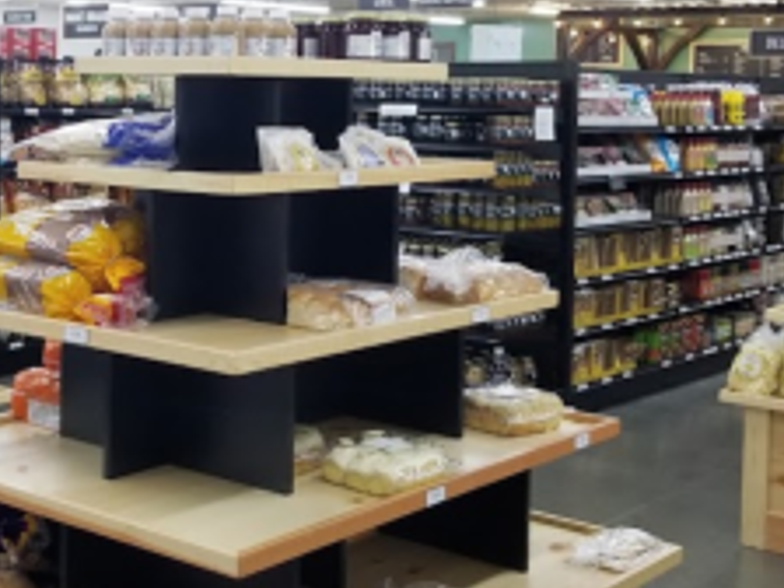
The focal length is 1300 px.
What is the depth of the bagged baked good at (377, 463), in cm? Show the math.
Opposite edges: (325, 454), (444, 473)
Real size ≈ 28.0 cm
Apparent size = √((444 - 325)² + (473 - 454)²) = 121 px
Distance = focal length × real size / apparent size = 1300 × 28.0 / 121 = 300.8 cm
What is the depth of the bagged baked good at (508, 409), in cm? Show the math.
Opposite edges: (462, 409), (566, 409)
Real size ≈ 27.6 cm
Apparent size = 566 - 462 = 104 px
Distance = focal length × real size / apparent size = 1300 × 27.6 / 104 = 345.0 cm
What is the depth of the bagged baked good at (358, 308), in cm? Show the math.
Opposite edges: (286, 305), (414, 305)
Real size ≈ 29.2 cm
Apparent size = 414 - 286 = 128 px
Distance = focal length × real size / apparent size = 1300 × 29.2 / 128 = 296.6 cm
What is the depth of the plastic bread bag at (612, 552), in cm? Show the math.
Opposite edges: (572, 549), (663, 548)
Real size ≈ 24.7 cm
Apparent size = √((663 - 572)² + (549 - 548)²) = 91 px
Distance = focal length × real size / apparent size = 1300 × 24.7 / 91 = 352.9 cm
